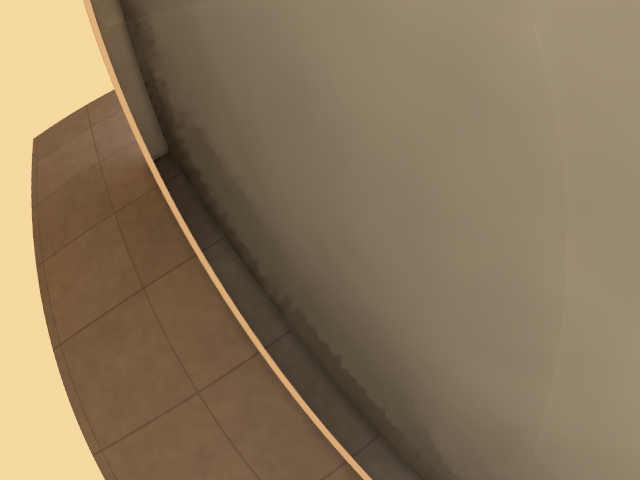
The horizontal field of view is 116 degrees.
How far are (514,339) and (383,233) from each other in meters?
0.13

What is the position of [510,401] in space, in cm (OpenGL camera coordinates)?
(16.1, -13.7, -20.8)

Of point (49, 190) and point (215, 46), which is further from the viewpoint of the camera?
point (49, 190)

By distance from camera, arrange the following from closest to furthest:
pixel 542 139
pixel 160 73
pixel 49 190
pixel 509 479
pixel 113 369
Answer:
pixel 542 139 → pixel 509 479 → pixel 160 73 → pixel 113 369 → pixel 49 190

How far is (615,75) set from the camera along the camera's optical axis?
63mm

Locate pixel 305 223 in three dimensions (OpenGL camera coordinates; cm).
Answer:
(-1.8, 2.0, -38.3)

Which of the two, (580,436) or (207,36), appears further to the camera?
(207,36)

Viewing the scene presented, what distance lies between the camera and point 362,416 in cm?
86.5

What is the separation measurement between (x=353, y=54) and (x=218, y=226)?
1102mm

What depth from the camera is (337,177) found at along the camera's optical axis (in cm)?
26.2

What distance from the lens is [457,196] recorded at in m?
0.16

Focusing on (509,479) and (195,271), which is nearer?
(509,479)

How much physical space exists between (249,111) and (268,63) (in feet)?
0.33

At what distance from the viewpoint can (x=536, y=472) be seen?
0.700 ft

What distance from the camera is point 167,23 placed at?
0.42 metres

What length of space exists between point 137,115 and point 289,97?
1.30 meters

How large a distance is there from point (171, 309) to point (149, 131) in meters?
0.85

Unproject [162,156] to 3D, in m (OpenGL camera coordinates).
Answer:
(-0.800, 0.424, -1.425)

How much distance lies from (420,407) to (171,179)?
136.9cm

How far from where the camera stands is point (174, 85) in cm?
60.6

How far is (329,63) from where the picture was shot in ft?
0.61

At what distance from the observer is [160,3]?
39.9 cm

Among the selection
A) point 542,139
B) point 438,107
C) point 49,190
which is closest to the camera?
point 542,139
